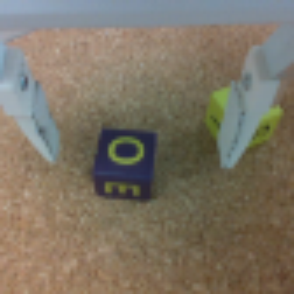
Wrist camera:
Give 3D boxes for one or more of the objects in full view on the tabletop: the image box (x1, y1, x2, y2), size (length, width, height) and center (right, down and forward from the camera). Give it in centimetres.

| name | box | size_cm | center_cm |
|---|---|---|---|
| purple letter cube | [94, 130, 158, 200] | [3.6, 3.2, 3.3] | [-1.3, 1.3, 23.3] |

